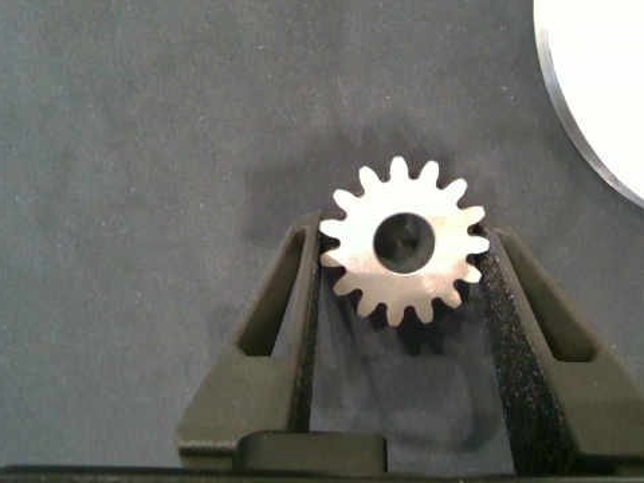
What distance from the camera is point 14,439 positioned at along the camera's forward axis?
145 millimetres

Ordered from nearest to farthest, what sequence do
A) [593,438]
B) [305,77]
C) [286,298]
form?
[593,438] → [286,298] → [305,77]

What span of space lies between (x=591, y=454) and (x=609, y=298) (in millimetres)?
95

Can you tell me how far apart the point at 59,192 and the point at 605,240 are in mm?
168

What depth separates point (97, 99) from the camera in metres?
0.128

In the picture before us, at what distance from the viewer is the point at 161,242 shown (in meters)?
0.134

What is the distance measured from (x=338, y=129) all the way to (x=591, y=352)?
0.284 feet

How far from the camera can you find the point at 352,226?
112 mm

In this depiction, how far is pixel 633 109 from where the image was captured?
0.116 metres

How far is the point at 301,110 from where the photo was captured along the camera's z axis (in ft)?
0.418

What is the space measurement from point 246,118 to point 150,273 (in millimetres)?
54

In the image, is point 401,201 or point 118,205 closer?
point 401,201

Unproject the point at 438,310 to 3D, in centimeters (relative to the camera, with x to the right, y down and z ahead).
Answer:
(3.7, 2.2, 13.6)

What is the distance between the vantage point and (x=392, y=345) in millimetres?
139

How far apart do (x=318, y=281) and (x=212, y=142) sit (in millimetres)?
53

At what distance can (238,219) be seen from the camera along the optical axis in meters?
0.133

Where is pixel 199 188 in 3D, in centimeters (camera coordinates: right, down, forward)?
(-3.6, -1.6, 13.2)

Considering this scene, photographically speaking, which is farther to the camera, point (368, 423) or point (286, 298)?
point (368, 423)

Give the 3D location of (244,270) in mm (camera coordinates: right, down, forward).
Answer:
(-23, 9, 135)

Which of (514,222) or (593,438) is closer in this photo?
(593,438)

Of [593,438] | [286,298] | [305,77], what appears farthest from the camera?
[305,77]

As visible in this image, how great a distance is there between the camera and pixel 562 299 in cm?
8.6

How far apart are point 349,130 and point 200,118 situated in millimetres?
43
